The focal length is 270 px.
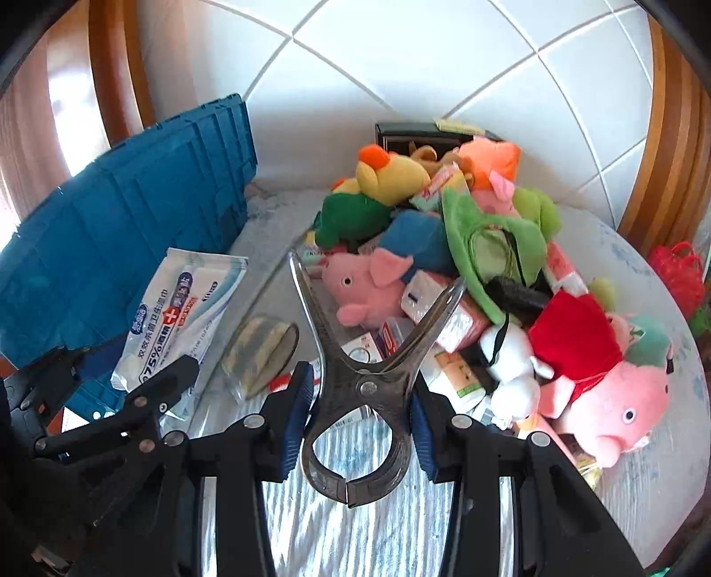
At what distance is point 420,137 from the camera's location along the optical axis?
0.46 metres

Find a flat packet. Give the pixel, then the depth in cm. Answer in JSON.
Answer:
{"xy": [262, 355], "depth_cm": 29.3}

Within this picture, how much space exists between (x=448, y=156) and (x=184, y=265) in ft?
1.35

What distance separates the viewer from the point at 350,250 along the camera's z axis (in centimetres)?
43.9

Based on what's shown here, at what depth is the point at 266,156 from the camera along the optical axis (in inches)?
25.77

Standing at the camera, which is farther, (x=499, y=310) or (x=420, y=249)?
(x=420, y=249)

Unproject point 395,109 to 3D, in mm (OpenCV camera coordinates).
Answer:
(100, -467, 541)

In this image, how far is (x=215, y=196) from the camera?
377 millimetres

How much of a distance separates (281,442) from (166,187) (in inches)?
13.53

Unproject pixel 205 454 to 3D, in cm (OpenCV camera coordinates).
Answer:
(-4.4, 4.6, 6.3)

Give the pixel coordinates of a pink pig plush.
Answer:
(613, 400)

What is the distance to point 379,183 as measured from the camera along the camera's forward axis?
35.9cm

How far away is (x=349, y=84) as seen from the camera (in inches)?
19.68

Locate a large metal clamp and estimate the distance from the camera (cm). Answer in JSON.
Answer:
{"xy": [360, 377], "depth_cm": 10.6}

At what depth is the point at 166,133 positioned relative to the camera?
24.3 cm

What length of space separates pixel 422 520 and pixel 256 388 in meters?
0.25

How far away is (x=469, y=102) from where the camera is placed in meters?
0.49

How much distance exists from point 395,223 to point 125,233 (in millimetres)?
330

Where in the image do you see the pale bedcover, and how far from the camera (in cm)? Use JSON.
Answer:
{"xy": [356, 533], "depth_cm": 20.1}

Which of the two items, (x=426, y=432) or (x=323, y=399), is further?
(x=323, y=399)

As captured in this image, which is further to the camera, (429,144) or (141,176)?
(429,144)
